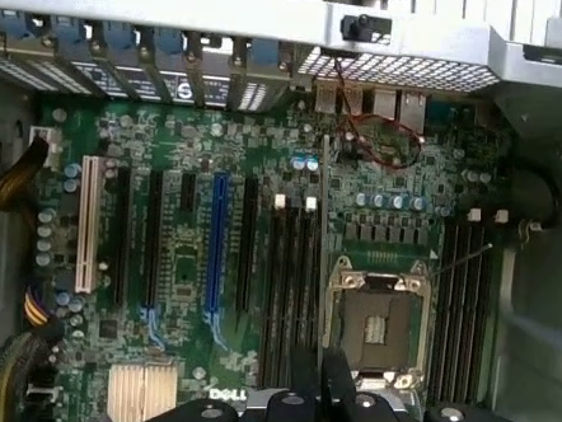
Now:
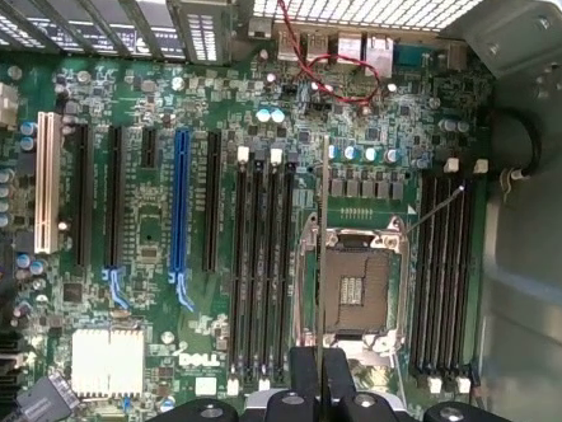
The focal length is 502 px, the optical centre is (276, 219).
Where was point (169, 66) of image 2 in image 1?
[209, 113]
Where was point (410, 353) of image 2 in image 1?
[427, 391]
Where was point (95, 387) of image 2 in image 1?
[129, 420]
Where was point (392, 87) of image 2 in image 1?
[421, 139]
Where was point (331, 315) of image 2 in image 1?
[355, 353]
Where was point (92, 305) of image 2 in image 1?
[127, 341]
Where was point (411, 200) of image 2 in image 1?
[434, 245]
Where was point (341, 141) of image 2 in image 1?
[370, 188]
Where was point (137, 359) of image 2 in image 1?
[171, 394]
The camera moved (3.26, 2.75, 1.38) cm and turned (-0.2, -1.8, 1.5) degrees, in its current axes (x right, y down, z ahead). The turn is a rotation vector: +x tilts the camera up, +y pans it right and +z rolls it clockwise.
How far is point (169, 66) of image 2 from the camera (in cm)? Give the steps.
In image 1: (209, 113)
Lens distortion: small
Corrected for the turn = (209, 113) rotated by (0.2, 1.8, -1.5) degrees = (222, 113)
Disparity in x = 222 − 169 = 53 px
Pixels from centre = 222 − 276 = -54 px
Depth = (focal length × move right − pixels from centre × move ahead) / disparity = (502 × 3.26 − (-54) × 1.38) / 53 = (1636.52 − (-74.52)) / 53 = 1711.04 / 53 = 32.3 cm
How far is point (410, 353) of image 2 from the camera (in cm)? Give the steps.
In image 1: (427, 391)
Lens distortion: small
Corrected for the turn = (427, 391) rotated by (0.2, 1.8, -1.5) degrees = (449, 387)
Disparity in x = 449 − 410 = 39 px
Pixels from centre = 449 − 276 = 173 px
Depth = (focal length × move right − pixels from centre × move ahead) / disparity = (502 × 3.26 − 173 × 1.38) / 39 = (1636.52 − 238.74) / 39 = 1397.78 / 39 = 35.8 cm
